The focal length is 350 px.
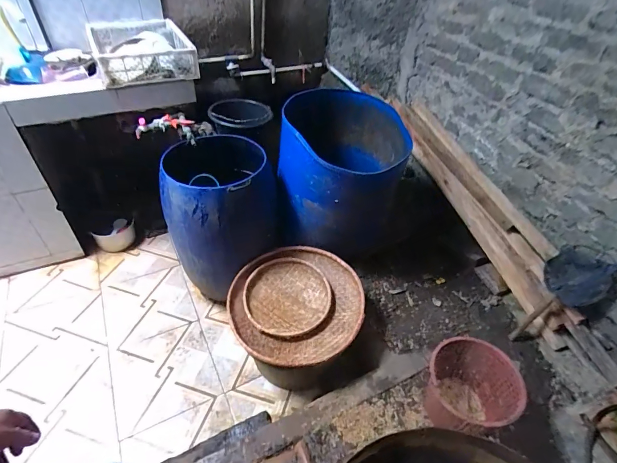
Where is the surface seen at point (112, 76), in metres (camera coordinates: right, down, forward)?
(-0.822, -0.650, 1.450)

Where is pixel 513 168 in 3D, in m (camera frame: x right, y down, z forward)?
(0.925, -0.286, 1.560)

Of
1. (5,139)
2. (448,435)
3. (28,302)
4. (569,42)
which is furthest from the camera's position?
(28,302)

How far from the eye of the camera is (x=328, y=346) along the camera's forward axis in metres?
1.325

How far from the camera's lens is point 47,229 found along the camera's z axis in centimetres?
169.6

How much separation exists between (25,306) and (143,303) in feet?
1.803

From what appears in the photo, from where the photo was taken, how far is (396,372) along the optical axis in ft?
4.611

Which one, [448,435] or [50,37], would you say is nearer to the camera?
[448,435]

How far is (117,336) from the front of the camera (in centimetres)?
163.8

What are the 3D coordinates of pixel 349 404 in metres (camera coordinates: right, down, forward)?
(0.154, 0.648, 1.300)

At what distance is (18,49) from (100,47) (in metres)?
0.319

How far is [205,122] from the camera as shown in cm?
158.0

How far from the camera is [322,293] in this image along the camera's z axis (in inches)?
58.84

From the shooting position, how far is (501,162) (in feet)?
5.263

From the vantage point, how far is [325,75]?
2444 mm

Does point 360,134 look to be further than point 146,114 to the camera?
Yes

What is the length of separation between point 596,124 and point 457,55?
0.750m

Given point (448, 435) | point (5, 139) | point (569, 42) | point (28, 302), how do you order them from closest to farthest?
point (448, 435) → point (569, 42) → point (5, 139) → point (28, 302)

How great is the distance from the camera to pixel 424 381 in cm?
138.5

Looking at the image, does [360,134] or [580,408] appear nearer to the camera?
[580,408]

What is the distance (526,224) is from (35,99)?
213.5 centimetres

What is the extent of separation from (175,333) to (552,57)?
194.9 centimetres

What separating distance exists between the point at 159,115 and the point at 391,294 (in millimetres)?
1375
